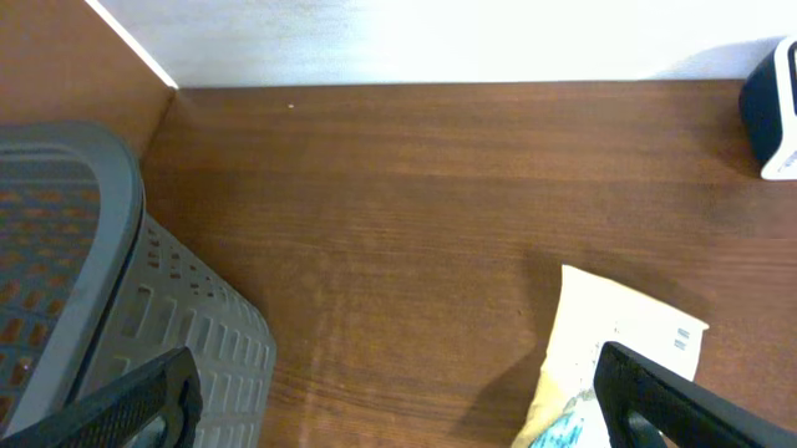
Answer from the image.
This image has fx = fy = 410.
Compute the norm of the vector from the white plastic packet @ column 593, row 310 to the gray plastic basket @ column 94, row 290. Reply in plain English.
Measured in 3D, the distance from the white plastic packet @ column 593, row 310 to the gray plastic basket @ column 94, row 290 is 35.6 cm.
